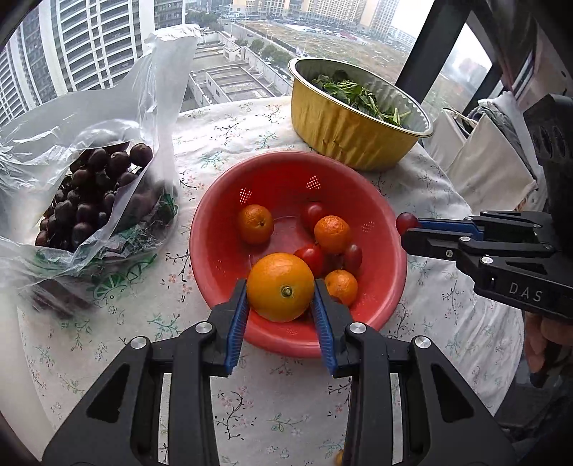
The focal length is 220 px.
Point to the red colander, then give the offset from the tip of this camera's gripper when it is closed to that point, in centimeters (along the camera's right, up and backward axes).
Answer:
(211, 229), offset (-5.7, 3.4, -5.0)

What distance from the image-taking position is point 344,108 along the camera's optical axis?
21.4 cm

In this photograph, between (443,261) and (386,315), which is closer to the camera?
(386,315)

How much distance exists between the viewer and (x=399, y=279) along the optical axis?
17.8 centimetres

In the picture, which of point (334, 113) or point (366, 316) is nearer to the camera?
point (366, 316)

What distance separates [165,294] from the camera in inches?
7.54

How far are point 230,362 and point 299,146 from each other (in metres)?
0.305

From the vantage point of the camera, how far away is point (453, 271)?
25.7cm

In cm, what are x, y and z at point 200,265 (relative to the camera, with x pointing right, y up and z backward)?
(-6.0, -2.7, -15.7)

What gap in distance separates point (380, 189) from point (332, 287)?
0.614 feet

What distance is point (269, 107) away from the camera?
0.355 metres

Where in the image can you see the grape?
(405,222)

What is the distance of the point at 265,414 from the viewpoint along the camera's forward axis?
153 mm

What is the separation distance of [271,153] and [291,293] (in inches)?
6.48

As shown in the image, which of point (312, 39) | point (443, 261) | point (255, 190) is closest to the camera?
point (255, 190)

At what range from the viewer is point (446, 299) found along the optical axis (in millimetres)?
236

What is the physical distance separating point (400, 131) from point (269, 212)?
0.594 feet

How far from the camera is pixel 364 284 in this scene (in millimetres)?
210

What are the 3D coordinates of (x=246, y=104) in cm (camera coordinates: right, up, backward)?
(-6.0, 22.3, -34.7)
